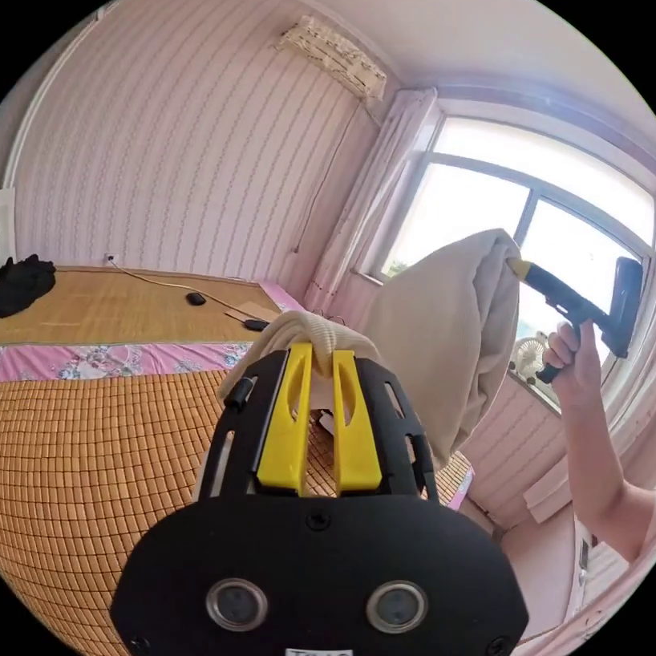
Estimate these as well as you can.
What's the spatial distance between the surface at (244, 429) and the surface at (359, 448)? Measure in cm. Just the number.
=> 4.0
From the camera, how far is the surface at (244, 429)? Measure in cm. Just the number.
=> 7.0
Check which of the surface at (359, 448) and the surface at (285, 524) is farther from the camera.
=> surface at (359, 448)
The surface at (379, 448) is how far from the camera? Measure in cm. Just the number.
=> 6.7
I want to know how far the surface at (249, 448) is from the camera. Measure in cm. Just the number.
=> 6.4
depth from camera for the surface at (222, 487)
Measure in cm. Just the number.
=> 5.2
